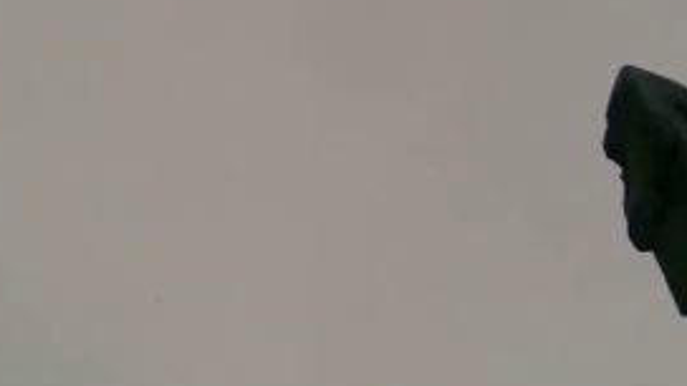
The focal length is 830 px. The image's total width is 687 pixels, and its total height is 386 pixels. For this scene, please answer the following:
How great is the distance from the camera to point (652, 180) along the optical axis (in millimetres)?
117

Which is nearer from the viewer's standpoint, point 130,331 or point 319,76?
point 130,331

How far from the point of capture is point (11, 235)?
0.329 meters

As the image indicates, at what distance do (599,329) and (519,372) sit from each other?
3.7 cm

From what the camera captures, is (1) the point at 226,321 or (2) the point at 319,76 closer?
(1) the point at 226,321

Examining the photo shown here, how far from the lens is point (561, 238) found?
0.348 meters

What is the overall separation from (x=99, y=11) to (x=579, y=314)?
11.01 inches

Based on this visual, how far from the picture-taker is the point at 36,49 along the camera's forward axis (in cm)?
40.7

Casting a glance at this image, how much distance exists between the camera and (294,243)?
1.105 ft

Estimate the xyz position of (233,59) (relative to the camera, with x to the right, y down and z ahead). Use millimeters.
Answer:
(-55, -67, 408)

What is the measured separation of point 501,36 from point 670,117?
33.3 centimetres

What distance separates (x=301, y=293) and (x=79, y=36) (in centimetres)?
19.3

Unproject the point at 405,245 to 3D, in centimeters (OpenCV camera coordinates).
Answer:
(2.3, 2.0, 34.0)

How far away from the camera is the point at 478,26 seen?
439 mm

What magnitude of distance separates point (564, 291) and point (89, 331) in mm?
179

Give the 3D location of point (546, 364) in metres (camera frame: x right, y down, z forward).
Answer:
(0.071, 0.060, 0.313)

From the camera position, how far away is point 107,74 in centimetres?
39.7

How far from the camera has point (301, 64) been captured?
41.0cm

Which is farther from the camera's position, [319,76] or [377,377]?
[319,76]

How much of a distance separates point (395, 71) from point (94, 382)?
0.207 m

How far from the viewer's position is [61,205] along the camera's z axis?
341mm
